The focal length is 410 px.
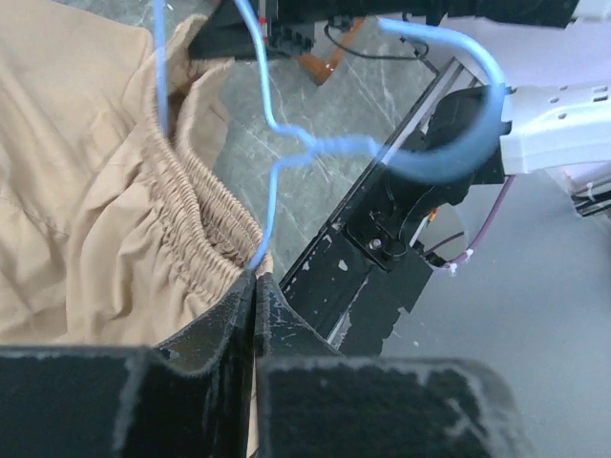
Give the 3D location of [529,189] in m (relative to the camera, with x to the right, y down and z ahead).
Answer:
(0.323, -0.057, 0.618)

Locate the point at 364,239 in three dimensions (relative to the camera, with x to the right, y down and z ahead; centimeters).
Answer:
(6.0, 1.2, 43.6)

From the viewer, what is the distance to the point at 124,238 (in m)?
0.290

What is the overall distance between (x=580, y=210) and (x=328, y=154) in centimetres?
43.8

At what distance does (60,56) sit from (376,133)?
1.144ft

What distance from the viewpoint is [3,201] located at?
276 mm

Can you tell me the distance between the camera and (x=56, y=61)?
0.354 metres

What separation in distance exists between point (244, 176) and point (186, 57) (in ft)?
0.392

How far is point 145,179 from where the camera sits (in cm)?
30.7

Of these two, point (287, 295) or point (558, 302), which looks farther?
point (558, 302)

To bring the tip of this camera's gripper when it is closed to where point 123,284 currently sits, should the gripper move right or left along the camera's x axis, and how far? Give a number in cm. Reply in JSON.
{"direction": "left", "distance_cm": 11.3}

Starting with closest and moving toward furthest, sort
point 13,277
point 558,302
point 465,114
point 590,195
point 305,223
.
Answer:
1. point 13,277
2. point 465,114
3. point 305,223
4. point 558,302
5. point 590,195

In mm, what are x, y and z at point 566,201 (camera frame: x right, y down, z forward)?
(395, -41, 651)

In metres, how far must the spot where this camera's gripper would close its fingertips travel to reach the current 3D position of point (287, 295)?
0.238

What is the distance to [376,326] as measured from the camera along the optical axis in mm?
412

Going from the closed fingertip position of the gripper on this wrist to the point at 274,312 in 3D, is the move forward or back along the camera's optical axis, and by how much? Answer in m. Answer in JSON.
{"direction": "back", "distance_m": 0.047}

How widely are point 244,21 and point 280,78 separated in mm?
149

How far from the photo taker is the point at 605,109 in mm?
319

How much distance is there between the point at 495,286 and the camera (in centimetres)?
51.6

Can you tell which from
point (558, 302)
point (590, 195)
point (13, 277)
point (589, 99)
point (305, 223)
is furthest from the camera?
point (590, 195)

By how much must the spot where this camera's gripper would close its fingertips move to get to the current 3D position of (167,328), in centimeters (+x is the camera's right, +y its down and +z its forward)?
(-8.1, 5.3, 13.8)

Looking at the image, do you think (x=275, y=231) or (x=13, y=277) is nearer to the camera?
(x=13, y=277)

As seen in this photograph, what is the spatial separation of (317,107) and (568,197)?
1.428 feet

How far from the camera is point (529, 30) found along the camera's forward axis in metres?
0.573

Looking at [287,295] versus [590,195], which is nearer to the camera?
[287,295]

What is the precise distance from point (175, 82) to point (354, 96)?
23.9 centimetres

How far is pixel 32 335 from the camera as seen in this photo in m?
0.263
